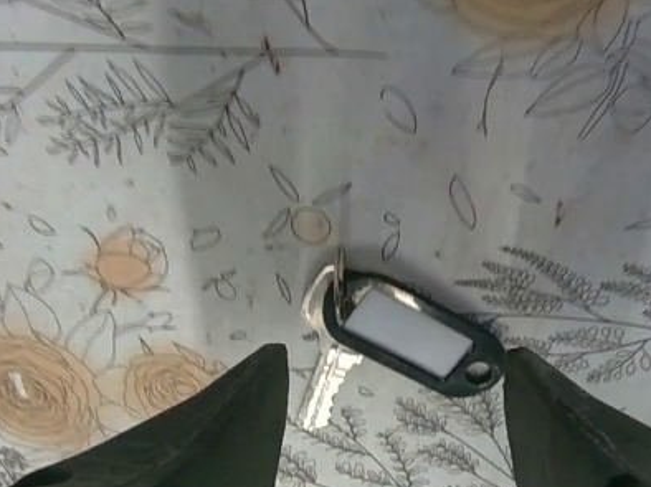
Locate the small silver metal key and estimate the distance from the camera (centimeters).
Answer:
[327,383], 16.8 centimeters

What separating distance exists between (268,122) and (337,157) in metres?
0.016

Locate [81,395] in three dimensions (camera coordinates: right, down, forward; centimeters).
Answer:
(-6.6, 4.2, 18.3)

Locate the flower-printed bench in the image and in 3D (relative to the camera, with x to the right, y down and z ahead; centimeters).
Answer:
(607, 126), at (5.8, -2.4, 12.9)

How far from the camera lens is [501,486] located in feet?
0.576

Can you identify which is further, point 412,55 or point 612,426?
point 412,55

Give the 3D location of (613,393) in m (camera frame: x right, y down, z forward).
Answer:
(0.074, 0.038, 0.156)

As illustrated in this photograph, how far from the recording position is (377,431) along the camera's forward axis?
0.173 m

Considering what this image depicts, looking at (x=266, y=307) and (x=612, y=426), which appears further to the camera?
(x=266, y=307)

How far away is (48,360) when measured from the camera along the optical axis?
0.588 ft

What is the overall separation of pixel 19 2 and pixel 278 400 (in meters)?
0.096

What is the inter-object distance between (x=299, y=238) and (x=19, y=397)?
0.097 m

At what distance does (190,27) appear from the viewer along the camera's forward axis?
134 millimetres

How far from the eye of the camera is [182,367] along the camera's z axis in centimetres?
17.3

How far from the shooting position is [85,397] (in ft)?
0.601

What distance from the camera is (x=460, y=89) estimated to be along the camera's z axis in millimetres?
131

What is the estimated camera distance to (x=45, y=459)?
7.75 inches

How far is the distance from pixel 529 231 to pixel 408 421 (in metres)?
0.063
